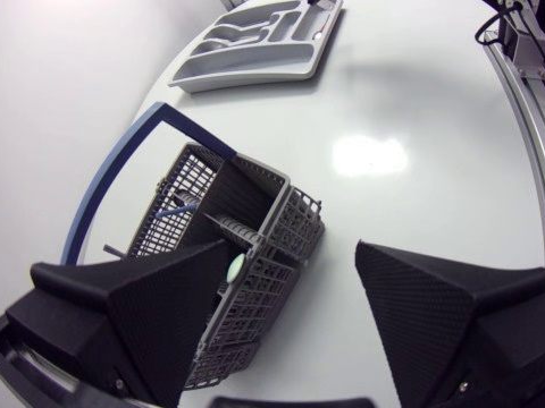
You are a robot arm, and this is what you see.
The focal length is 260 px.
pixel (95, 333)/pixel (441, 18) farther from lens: Pixel (441, 18).
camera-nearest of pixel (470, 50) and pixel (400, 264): Pixel (400, 264).
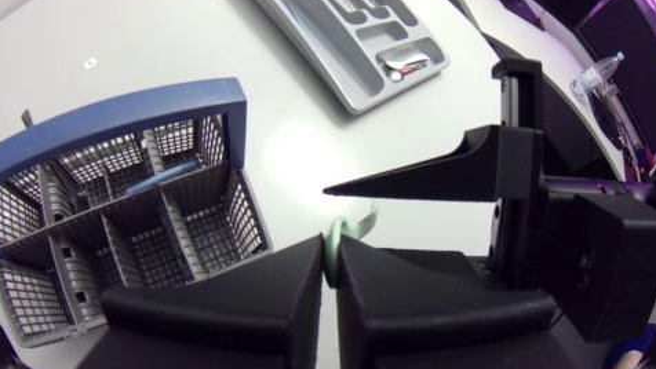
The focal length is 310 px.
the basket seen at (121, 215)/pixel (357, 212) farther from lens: Pixel (357, 212).
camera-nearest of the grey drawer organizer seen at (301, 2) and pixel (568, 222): Pixel (568, 222).
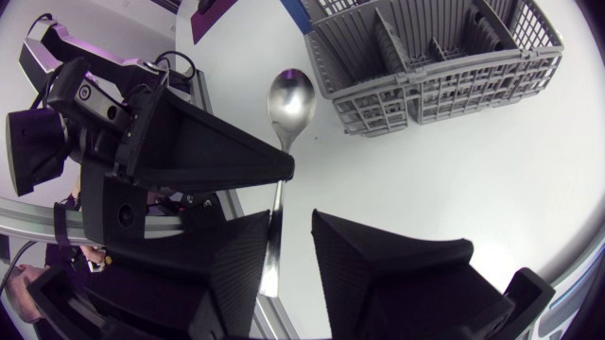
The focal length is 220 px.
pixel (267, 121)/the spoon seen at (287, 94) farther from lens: Pixel (267, 121).
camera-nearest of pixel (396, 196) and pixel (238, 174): Pixel (238, 174).
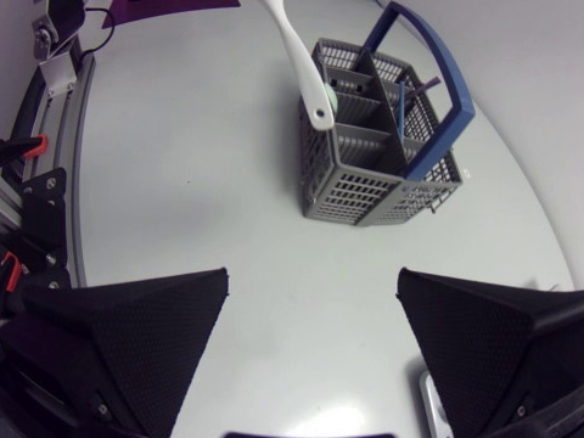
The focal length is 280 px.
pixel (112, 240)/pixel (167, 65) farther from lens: Pixel (167, 65).
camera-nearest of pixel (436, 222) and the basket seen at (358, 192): The basket seen at (358, 192).
